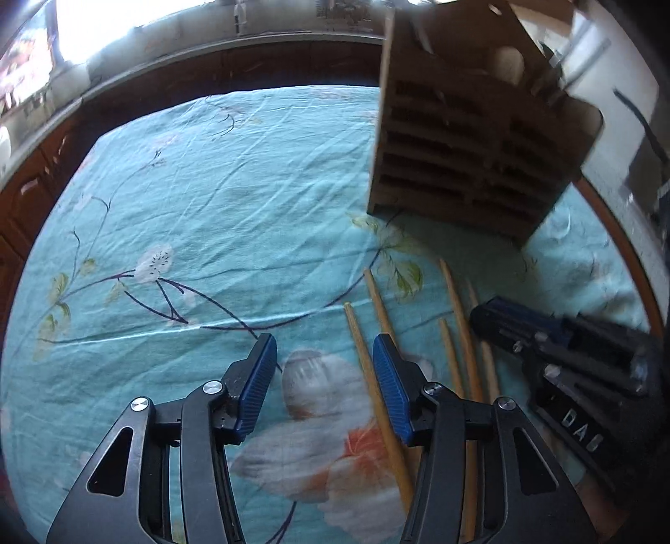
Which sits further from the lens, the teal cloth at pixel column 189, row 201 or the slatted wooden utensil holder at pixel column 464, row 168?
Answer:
teal cloth
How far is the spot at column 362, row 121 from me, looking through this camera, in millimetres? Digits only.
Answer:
258
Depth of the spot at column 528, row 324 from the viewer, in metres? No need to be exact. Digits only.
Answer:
0.10
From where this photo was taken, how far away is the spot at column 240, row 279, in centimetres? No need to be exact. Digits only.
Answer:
14
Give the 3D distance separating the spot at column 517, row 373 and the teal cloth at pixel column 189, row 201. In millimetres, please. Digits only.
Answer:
259
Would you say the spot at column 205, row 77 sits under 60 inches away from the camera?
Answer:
Yes.
